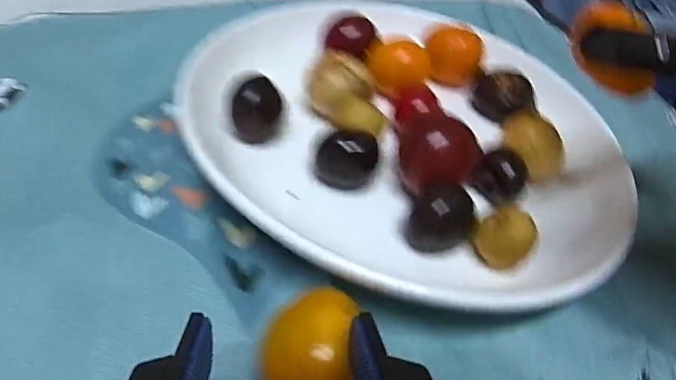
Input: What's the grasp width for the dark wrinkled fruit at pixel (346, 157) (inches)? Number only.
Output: 1.1
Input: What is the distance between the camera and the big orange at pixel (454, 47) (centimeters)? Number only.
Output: 26.9
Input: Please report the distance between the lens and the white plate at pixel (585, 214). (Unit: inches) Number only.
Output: 8.1
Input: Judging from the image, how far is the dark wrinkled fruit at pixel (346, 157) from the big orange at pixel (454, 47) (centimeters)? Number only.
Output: 13.7
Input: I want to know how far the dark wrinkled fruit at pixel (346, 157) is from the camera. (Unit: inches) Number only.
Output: 7.9
